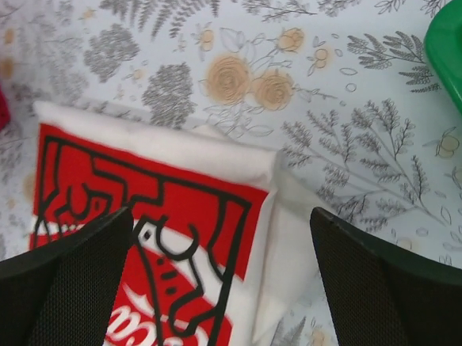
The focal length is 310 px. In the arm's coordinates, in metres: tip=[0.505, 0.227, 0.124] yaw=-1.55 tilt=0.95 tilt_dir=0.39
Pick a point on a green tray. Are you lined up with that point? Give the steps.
Green tray: pixel (451, 36)
Where the gripper would land if it went straight down: (272, 200)
Offset right in the picture ≈ 0.097 m
Offset up in the picture ≈ 0.080 m
Picture right, in the arm's axes = (cos(yaw), sin(yaw)) = (cos(-1.55), sin(-1.55)) = (0.021, -1.000)
Picture up, in the arm's axes = (-sin(yaw), cos(yaw)) = (1.000, 0.021)
Move = offset right × picture right + offset up × picture up = 0.097 × (0.021, -1.000) + 0.080 × (1.000, 0.021) = (0.082, -0.095) m
Goal = tip + move = (0.505, 0.227) + (0.082, -0.095) = (0.587, 0.132) m
Distance to move = √(0.082² + (-0.095)²) = 0.125 m
Lined up (within 0.02 m)? 0.125 ≥ 0.02, so no
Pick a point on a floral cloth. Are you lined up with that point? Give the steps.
Floral cloth: pixel (312, 69)
Where the gripper would land if it went straight down: (272, 200)
Offset right in the picture ≈ 0.024 m
Offset up in the picture ≈ 0.094 m
Picture right, in the arm's axes = (cos(yaw), sin(yaw)) = (cos(-1.55), sin(-1.55)) = (0.021, -1.000)
Picture up, in the arm's axes = (-sin(yaw), cos(yaw)) = (1.000, 0.021)
Move = offset right × picture right + offset up × picture up = 0.024 × (0.021, -1.000) + 0.094 × (1.000, 0.021) = (0.095, -0.022) m
Goal = tip + move = (0.505, 0.227) + (0.095, -0.022) = (0.600, 0.205) m
Distance to move = √(0.095² + (-0.022)²) = 0.098 m
Lined up (within 0.02 m)? 0.098 ≥ 0.02, so no
